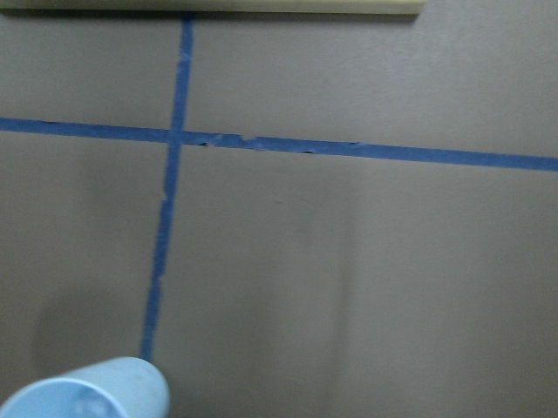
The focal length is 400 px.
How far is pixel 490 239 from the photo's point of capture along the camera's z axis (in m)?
0.29

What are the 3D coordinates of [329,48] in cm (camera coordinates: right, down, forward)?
(3.7, -12.0, 30.4)

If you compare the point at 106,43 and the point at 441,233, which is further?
the point at 106,43

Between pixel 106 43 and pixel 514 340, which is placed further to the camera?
pixel 106 43

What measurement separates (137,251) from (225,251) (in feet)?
0.21

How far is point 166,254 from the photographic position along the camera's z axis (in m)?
0.29

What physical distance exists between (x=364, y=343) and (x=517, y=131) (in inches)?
7.45

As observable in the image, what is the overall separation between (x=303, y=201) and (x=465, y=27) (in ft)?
0.59

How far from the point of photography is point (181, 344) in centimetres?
28.8

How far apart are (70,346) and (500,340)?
305mm

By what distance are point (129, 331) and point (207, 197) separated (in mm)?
111

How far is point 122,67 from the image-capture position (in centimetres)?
30.7

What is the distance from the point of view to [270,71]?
0.30 metres

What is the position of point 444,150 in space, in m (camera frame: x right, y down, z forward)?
(0.120, -0.042, 0.294)

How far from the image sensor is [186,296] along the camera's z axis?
0.29 m

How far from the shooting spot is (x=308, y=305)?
0.29m

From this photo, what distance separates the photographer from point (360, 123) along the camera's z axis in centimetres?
29.8

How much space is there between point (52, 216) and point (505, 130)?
33.9 centimetres

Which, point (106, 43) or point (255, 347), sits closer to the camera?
point (255, 347)

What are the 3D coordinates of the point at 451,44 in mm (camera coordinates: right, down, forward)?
(128, -122, 301)

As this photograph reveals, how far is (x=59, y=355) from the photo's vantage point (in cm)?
29.0
